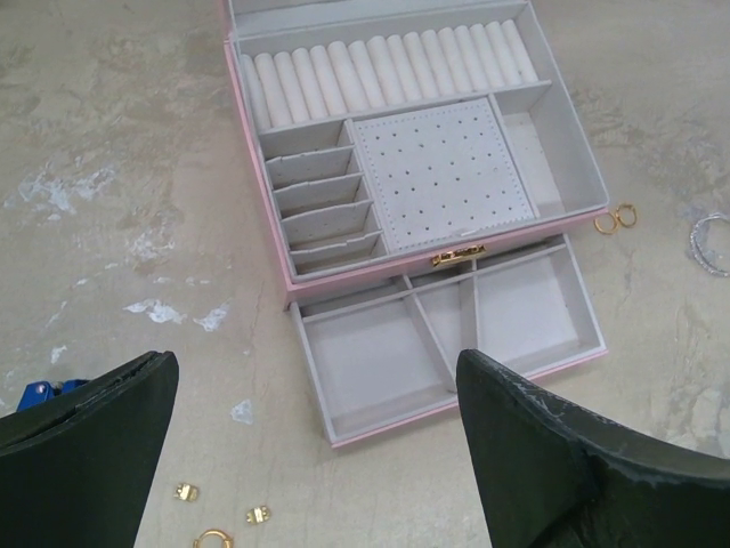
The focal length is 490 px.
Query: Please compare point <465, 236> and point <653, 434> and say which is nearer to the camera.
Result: Pretty sure it's point <465, 236>.
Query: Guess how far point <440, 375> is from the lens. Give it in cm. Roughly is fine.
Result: Depth: 37 cm.
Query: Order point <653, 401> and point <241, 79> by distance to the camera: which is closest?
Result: I'd say point <241, 79>.
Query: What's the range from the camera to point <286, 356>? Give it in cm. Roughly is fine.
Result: 35 cm or so.
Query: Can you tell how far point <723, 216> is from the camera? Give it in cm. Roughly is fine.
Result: About 46 cm.
